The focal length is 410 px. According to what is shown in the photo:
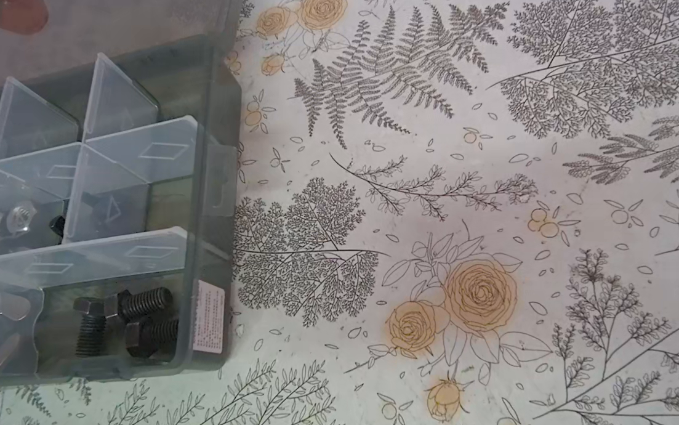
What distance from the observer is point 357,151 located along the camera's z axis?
0.278m

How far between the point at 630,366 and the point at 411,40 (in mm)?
232

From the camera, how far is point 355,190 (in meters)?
0.268

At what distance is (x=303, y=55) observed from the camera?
1.060ft

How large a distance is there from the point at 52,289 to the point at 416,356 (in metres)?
0.260

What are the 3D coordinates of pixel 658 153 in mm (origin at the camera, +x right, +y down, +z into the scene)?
(178, -31, 217)

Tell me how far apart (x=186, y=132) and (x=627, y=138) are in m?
0.257

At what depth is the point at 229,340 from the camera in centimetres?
25.7

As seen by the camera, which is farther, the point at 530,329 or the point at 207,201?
the point at 207,201

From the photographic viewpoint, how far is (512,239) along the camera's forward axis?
0.225 m

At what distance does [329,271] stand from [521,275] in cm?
11.2

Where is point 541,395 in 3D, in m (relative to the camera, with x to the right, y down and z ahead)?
(0.101, 0.085, 0.193)

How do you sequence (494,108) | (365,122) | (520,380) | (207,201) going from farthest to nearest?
1. (365,122)
2. (494,108)
3. (207,201)
4. (520,380)

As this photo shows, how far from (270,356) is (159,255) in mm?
86

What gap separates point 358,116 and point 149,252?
152 millimetres

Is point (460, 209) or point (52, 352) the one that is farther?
point (52, 352)

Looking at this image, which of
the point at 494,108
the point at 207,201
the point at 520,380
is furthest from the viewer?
the point at 494,108

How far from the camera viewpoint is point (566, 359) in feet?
0.638

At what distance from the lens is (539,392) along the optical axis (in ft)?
0.635

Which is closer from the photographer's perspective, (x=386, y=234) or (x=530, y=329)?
(x=530, y=329)

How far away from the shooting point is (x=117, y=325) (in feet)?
0.868

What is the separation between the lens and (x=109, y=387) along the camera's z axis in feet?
0.890

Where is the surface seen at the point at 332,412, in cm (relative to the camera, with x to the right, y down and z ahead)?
(-0.3, 10.3, 22.2)
